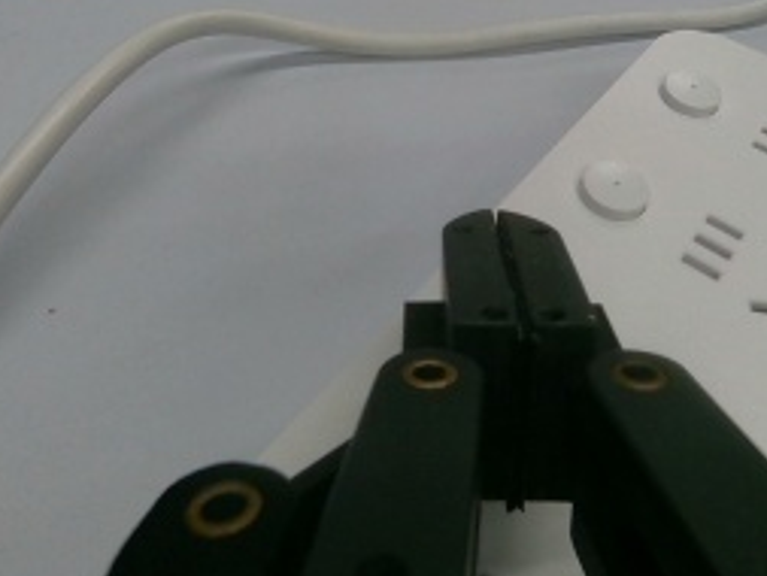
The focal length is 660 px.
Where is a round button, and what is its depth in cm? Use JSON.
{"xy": [613, 189], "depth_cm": 13.6}
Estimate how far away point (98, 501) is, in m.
0.120
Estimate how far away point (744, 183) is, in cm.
14.3
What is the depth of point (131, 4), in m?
0.215
